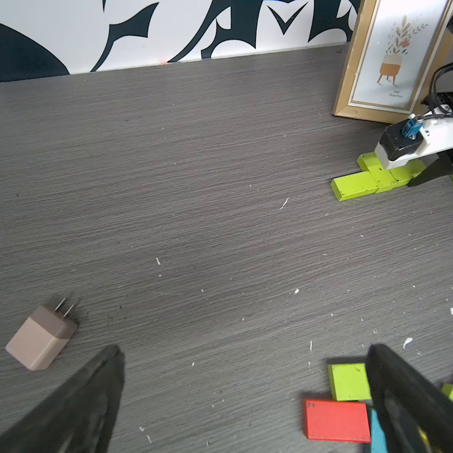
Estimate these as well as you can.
Q1. Lateral offset direction of the pink plug adapter relative to the TCP: left or right?
A1. Should be left.

Q2. How far forward until the jaws are level with the pink plug adapter?
A2. The pink plug adapter is 0.112 m ahead.

